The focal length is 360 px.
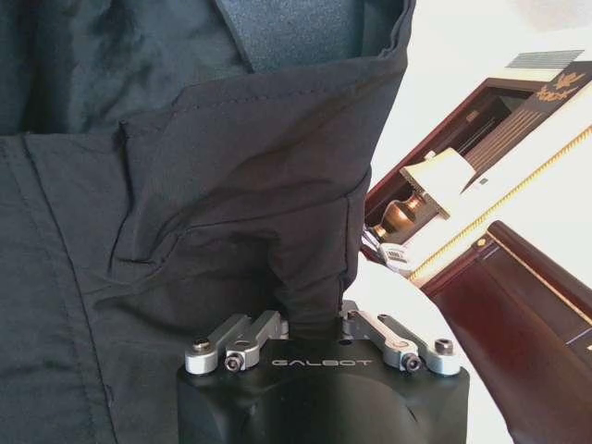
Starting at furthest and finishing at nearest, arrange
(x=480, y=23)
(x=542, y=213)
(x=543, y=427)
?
(x=480, y=23) → (x=542, y=213) → (x=543, y=427)

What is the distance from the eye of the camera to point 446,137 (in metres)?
3.387

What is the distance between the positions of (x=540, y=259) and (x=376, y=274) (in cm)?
71.6

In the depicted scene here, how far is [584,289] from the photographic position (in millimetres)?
1346

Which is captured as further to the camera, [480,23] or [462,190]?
[480,23]

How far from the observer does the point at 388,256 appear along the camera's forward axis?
6.972ft

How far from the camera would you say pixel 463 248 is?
2.076m

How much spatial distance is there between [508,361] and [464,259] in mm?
625

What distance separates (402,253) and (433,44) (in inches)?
83.45

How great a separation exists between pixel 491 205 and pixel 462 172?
0.257 m

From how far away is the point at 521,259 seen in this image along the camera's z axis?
1.646 meters

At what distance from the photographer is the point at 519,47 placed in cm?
313.0

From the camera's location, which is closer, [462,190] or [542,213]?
[542,213]

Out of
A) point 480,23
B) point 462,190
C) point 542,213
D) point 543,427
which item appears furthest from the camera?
point 480,23

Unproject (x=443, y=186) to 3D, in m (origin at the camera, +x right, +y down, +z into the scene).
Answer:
(0.919, -0.231, 2.179)

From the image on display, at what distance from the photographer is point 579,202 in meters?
1.678

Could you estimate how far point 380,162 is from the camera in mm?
3602

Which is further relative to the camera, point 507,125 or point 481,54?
point 481,54

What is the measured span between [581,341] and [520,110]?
1.831 metres

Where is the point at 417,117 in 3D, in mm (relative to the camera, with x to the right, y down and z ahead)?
(1203, -1018, 3434)

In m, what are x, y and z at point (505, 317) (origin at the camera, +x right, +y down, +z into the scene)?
(0.918, 0.400, 1.537)

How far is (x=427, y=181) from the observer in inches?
86.54

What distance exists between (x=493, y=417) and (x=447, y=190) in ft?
4.332
